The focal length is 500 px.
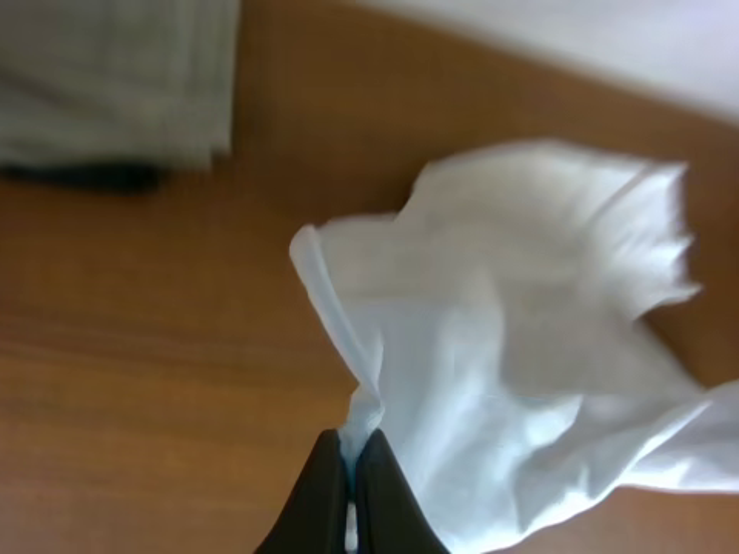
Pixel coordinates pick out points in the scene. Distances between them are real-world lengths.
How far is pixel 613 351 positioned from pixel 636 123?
293 mm

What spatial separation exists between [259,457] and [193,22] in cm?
37.5

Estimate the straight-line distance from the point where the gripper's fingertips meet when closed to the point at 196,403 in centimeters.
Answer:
35.6

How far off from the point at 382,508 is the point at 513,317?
0.451 m

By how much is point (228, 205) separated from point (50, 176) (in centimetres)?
14.4

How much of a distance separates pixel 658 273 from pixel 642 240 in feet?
0.134

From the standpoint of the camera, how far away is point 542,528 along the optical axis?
0.488 metres

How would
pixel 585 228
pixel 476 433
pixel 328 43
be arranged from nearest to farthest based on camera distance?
1. pixel 476 433
2. pixel 328 43
3. pixel 585 228

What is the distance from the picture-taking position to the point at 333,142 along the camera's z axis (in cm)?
49.3

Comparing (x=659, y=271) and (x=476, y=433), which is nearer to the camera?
(x=476, y=433)

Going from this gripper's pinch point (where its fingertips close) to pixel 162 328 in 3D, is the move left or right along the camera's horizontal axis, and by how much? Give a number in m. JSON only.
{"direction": "left", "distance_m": 0.171}

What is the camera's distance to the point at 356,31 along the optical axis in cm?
52.3

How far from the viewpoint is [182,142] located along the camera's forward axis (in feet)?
1.328

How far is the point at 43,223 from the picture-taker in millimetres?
402

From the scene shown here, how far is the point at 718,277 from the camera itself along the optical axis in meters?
0.616

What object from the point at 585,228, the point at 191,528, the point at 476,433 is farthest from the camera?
the point at 585,228

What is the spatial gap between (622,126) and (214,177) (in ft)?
1.592

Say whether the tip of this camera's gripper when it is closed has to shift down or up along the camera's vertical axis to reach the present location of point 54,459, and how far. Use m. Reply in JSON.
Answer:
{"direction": "down", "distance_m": 0.107}

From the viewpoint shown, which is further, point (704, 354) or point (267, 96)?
point (704, 354)

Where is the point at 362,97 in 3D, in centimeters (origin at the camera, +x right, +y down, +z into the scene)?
(-0.7, -18.4, 51.2)

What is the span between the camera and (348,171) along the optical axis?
0.492 metres

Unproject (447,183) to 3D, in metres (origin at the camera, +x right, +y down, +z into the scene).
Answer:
(0.079, -0.096, 0.516)

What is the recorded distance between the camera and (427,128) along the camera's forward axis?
0.528m

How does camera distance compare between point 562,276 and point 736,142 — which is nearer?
point 562,276

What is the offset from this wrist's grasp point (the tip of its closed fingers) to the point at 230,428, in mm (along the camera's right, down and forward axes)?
(-115, 94, 324)

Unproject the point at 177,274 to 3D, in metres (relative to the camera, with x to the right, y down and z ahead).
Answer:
(-0.166, -0.002, 0.427)

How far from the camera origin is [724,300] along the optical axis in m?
0.612
